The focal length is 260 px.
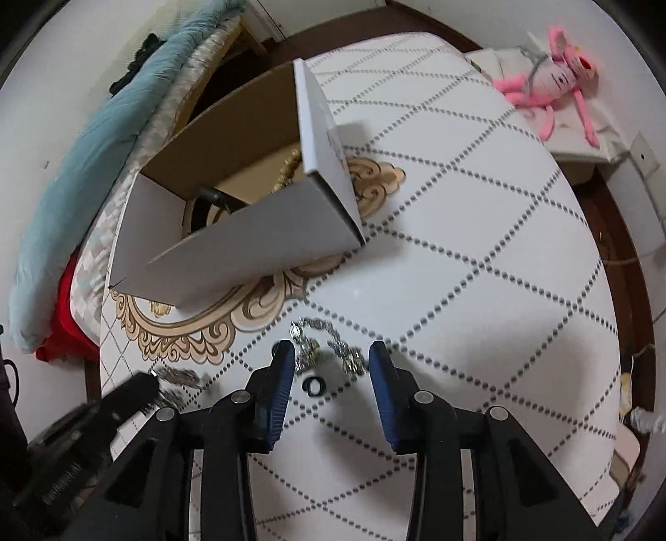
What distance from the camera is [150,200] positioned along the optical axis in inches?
7.27

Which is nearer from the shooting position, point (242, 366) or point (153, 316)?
point (242, 366)

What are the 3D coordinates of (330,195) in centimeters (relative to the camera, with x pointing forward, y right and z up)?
(9.8, 0.0, 3.5)

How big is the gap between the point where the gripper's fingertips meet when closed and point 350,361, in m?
0.012

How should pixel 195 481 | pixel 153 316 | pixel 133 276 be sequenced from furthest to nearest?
1. pixel 153 316
2. pixel 195 481
3. pixel 133 276

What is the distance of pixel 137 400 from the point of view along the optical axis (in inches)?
4.16

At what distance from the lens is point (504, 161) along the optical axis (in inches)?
4.89

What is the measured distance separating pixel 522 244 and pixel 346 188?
0.338 ft

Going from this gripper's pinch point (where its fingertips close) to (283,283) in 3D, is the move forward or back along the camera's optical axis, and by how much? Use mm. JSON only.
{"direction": "forward", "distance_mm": 33}

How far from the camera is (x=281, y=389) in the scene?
0.296 feet

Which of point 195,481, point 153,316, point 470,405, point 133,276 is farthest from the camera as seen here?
point 153,316

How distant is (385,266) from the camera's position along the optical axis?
140 mm

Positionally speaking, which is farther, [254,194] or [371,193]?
[254,194]

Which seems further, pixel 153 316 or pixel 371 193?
pixel 153 316

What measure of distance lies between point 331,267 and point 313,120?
0.084 m

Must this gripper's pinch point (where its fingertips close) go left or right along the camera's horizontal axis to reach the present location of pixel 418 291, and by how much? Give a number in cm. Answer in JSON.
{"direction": "right", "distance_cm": 4.4}

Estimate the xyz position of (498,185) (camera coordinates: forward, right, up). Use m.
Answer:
(0.124, 0.101, 0.059)

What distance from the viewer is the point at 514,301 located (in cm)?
10.8

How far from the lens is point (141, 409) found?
10.6 centimetres

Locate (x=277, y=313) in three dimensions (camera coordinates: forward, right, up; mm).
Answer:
(158, -34, -19)

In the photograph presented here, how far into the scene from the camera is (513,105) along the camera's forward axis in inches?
5.02

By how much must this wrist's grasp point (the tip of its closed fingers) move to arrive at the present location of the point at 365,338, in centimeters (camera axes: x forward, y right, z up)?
(0.5, 1.7, 0.7)

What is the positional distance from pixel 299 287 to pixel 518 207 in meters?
0.143

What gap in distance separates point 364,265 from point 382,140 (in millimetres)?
96

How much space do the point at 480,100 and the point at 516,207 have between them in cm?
10.5

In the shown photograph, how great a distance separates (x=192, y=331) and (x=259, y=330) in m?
0.072

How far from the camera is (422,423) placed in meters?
0.069
